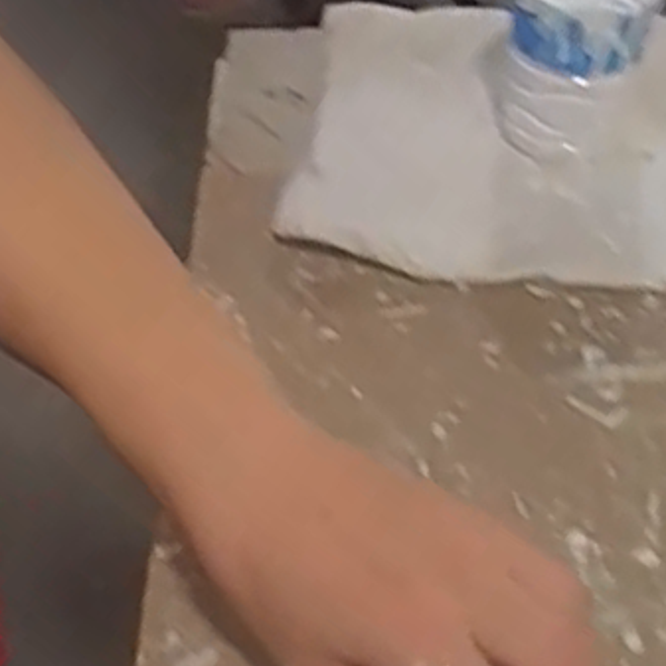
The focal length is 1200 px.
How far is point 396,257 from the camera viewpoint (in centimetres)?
51.4

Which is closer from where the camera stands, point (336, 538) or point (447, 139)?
point (336, 538)

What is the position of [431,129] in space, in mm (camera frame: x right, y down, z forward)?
(49, -100, 585)

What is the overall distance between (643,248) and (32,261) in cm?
27.2

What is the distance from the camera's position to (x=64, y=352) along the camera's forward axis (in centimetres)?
35.7

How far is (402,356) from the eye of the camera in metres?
0.49

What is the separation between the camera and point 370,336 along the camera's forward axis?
1.641 feet

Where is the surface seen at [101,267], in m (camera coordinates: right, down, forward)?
(-0.067, -0.019, 0.362)

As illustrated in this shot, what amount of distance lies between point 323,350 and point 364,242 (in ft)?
0.17

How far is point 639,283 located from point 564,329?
40 mm

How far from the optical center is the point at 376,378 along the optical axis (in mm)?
483

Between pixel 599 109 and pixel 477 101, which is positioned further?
pixel 477 101

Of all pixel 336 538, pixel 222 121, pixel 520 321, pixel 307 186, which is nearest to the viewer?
pixel 336 538

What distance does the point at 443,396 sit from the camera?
1.558 feet

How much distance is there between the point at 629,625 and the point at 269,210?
9.97 inches

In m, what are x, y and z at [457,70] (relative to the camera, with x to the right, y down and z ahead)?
(0.065, -0.137, 0.621)

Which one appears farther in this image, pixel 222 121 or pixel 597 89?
pixel 222 121

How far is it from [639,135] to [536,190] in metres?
0.06

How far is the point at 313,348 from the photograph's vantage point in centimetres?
50.0

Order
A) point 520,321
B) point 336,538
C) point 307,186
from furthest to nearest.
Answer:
point 307,186 → point 520,321 → point 336,538

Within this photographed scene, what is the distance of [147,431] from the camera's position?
1.162ft

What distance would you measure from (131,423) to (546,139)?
0.29m

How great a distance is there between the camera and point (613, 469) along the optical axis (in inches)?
17.38
